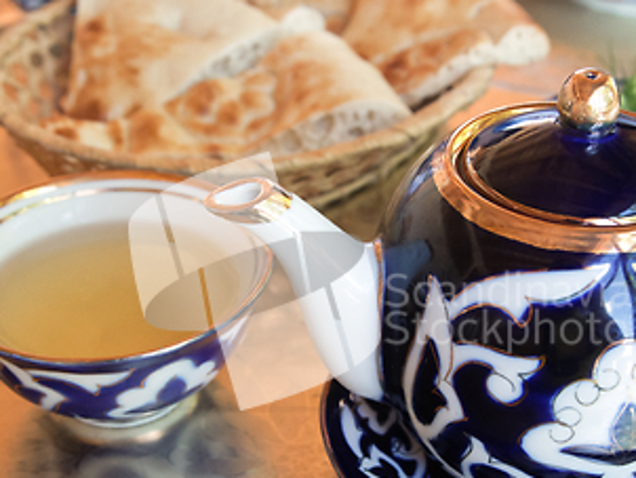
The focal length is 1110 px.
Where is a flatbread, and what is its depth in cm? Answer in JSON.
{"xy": [260, 108], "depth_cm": 56.9}
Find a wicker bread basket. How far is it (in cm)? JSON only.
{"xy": [308, 175], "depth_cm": 49.3}
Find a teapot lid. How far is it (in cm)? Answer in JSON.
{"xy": [582, 173], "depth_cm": 33.9}
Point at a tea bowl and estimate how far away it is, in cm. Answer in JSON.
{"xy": [110, 373], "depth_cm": 37.4}
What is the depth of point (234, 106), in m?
0.574
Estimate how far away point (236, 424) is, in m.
0.448
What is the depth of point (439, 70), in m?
0.574
